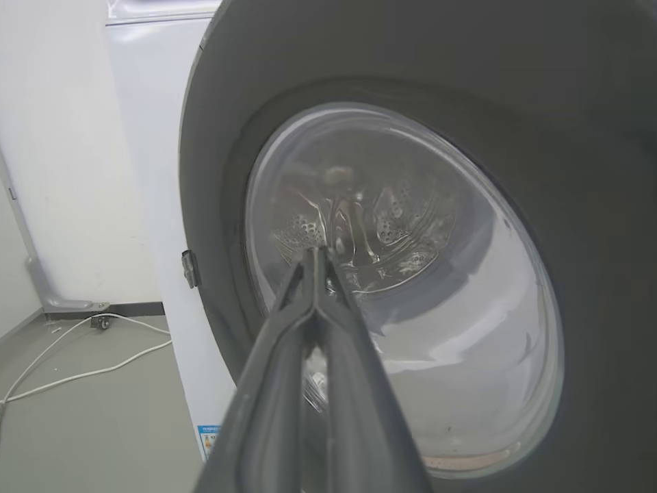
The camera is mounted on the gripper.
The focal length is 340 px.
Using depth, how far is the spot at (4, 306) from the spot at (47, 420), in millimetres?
410 millimetres.
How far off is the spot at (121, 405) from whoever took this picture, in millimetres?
790 millimetres.
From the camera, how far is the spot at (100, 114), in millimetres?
889 millimetres.
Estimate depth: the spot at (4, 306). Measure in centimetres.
93.0 centimetres.
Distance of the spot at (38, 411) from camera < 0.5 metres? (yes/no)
No.
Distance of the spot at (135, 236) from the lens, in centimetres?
103.3 centimetres.
